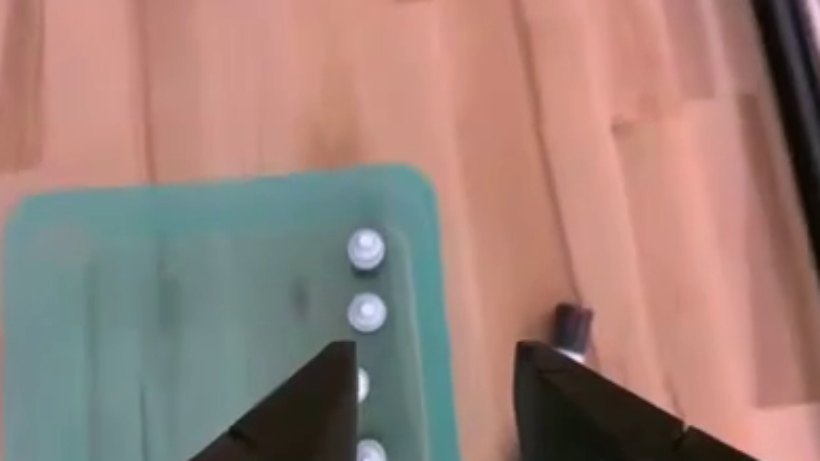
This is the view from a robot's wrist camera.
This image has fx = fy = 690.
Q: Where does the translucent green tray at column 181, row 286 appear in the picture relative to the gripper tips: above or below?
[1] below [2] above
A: 2
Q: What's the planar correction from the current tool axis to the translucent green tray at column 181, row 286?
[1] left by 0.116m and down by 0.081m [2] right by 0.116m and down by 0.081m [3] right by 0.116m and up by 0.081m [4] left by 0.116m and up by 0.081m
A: 1
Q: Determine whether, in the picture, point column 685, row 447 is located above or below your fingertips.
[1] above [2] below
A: 2
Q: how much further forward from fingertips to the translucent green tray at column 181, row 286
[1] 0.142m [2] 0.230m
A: 2
